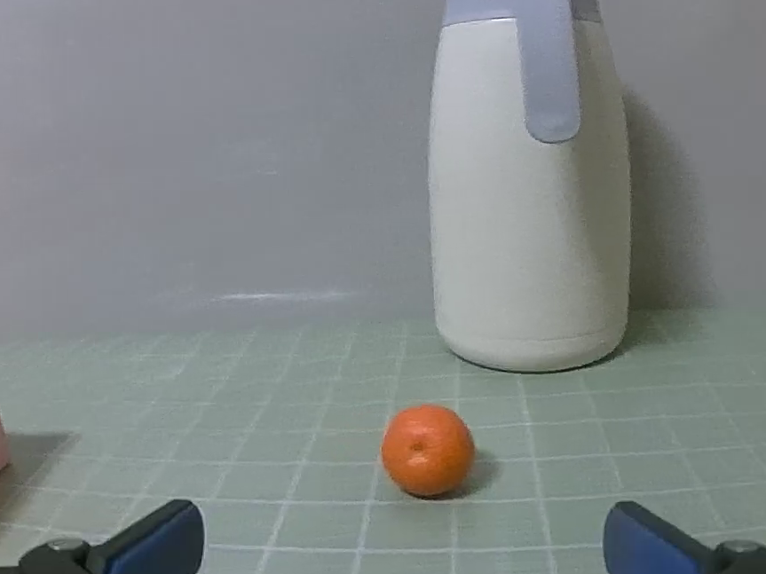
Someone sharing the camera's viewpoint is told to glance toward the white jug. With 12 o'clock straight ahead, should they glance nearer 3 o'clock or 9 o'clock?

3 o'clock

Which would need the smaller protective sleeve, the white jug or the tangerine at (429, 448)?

the tangerine

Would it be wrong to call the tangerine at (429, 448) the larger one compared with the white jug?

yes

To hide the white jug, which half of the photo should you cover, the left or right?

right

